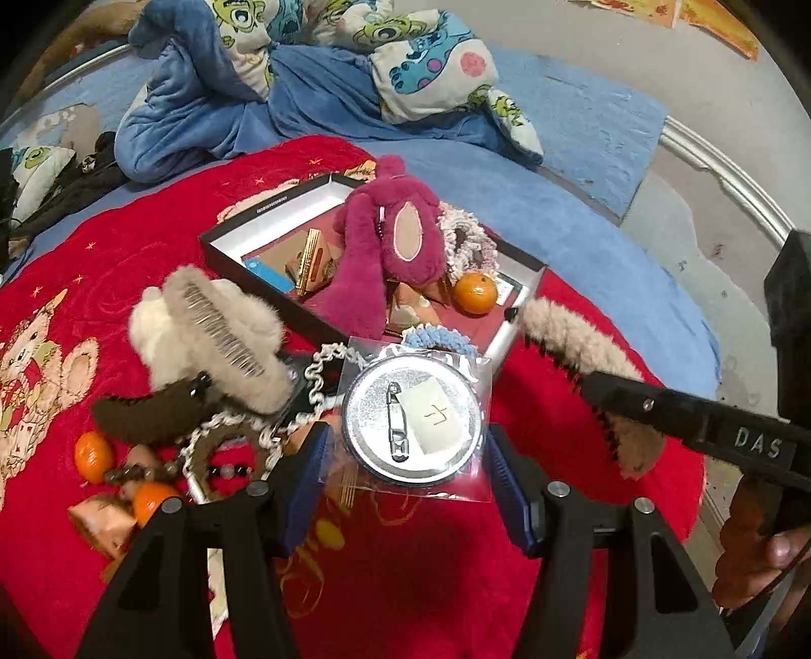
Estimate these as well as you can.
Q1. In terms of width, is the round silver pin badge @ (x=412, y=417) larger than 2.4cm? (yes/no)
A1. yes

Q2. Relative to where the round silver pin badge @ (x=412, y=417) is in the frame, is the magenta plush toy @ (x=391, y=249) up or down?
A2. up

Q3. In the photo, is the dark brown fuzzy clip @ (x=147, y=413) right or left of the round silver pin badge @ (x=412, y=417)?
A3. left

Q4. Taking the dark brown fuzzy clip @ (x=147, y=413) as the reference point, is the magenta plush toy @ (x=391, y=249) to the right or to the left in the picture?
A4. right

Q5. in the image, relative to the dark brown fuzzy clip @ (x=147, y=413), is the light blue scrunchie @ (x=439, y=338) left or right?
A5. right

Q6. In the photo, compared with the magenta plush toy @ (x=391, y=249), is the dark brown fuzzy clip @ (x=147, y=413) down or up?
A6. down

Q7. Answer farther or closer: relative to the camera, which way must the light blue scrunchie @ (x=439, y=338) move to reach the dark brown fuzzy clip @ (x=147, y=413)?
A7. closer

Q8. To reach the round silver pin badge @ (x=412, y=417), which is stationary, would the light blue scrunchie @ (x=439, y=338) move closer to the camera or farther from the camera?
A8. closer

